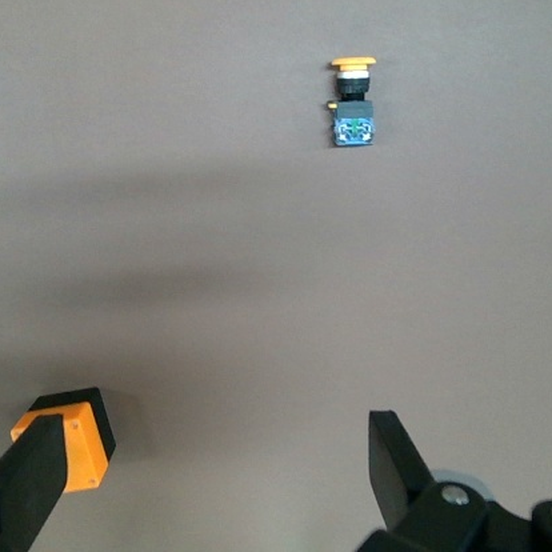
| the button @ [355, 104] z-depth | 46 centimeters |
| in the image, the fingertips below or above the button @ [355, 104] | below |
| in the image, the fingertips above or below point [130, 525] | above |
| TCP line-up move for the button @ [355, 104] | right: 11 centimeters / up: 14 centimeters |
